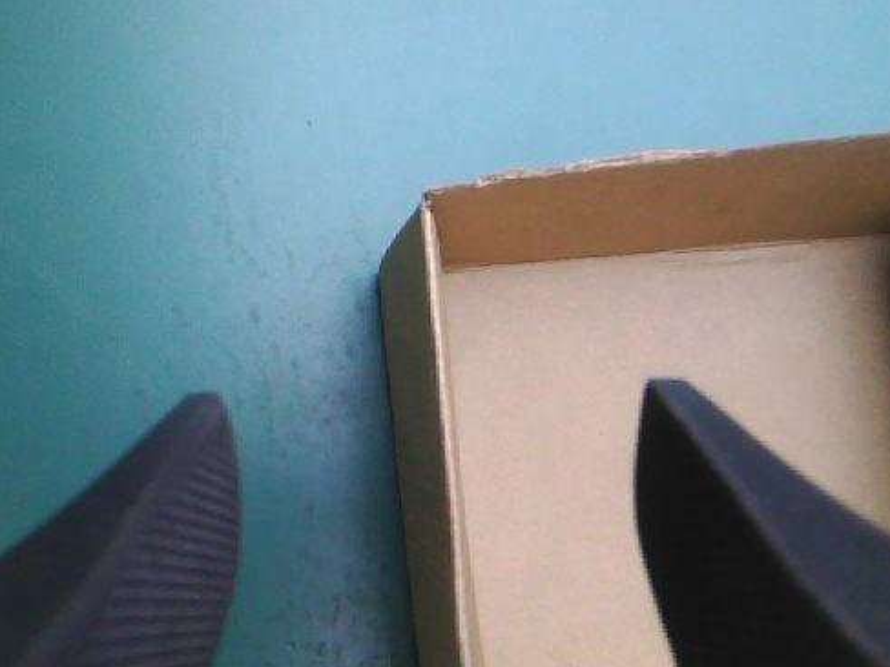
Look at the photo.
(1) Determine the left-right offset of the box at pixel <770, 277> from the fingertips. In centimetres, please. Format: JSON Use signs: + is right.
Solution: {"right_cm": 14.2}
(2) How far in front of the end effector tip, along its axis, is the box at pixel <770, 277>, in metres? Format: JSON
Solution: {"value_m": 0.240}
